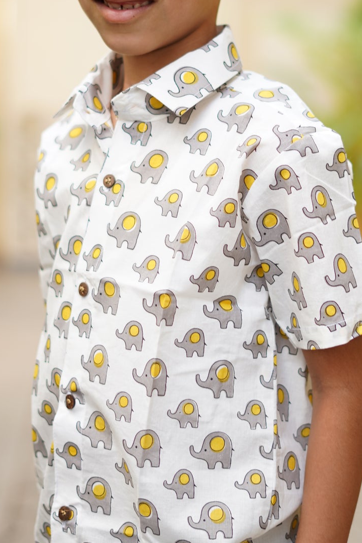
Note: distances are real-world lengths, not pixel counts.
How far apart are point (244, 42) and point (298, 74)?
1264 millimetres

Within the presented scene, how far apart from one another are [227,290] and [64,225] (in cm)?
29

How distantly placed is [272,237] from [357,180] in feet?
17.8

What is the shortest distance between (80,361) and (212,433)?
0.59 ft

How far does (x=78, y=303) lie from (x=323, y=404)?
0.31m

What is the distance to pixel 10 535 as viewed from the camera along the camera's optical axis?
3420 millimetres

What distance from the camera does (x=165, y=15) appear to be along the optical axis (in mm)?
1279

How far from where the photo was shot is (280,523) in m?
1.33

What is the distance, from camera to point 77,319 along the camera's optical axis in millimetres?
1333

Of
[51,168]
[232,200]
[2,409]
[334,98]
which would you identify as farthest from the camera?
[334,98]

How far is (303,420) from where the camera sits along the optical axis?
1.34m

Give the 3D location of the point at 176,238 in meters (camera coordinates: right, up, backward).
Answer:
(-0.01, 0.04, -1.25)

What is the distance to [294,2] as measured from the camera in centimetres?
878

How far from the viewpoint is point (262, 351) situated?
128 cm

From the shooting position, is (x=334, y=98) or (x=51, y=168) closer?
(x=51, y=168)

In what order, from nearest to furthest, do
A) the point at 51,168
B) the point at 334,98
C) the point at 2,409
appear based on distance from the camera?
the point at 51,168 < the point at 2,409 < the point at 334,98

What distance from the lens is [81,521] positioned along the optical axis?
1.33 m

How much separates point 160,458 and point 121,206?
0.97ft

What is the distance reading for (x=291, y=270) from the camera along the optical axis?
123 centimetres

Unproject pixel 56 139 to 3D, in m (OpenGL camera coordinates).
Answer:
(-0.17, 0.18, -1.50)

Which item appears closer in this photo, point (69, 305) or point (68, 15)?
point (69, 305)

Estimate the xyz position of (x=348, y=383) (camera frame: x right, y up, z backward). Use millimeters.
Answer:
(192, -128, -1281)

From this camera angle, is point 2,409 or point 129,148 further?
point 2,409
